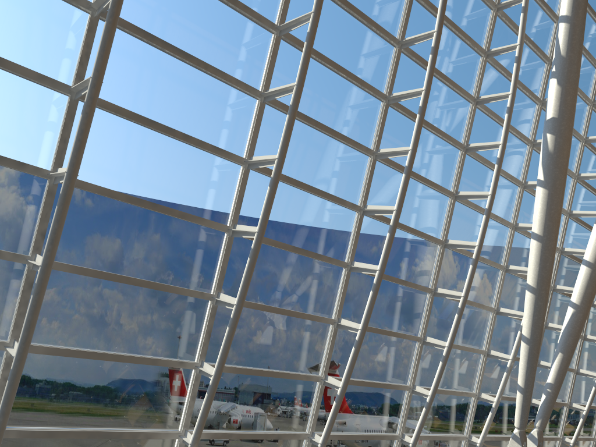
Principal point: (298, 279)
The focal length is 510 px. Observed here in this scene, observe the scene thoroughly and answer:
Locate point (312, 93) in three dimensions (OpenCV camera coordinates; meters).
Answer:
(0.25, -3.23, 8.96)

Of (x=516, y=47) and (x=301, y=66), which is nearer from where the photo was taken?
(x=301, y=66)

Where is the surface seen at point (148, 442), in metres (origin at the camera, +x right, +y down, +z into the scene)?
(-2.28, 2.49, 7.85)

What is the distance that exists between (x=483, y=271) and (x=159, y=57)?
9121 mm

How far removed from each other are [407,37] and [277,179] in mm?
4959

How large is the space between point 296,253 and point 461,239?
4906mm

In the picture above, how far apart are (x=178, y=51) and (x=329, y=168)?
10.8 feet

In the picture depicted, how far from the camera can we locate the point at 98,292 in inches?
281

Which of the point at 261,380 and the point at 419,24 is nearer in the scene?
the point at 261,380

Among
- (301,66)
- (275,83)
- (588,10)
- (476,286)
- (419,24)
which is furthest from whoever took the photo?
(588,10)

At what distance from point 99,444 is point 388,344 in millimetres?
6053

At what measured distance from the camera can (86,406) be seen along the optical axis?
23.7 ft

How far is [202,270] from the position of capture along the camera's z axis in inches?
318

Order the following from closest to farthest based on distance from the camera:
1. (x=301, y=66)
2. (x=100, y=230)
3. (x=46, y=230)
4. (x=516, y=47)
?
1. (x=46, y=230)
2. (x=100, y=230)
3. (x=301, y=66)
4. (x=516, y=47)

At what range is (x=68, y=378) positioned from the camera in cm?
702

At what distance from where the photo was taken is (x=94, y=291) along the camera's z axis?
7.10 m

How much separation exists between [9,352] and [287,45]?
626 cm

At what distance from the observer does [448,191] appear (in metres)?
11.5

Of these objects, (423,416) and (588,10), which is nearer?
(423,416)

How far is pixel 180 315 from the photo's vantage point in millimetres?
7932

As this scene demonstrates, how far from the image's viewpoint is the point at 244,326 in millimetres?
8667

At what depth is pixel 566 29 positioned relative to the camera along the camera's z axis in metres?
10.6

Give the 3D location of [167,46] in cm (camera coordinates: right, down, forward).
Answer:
(-184, -329, 724)
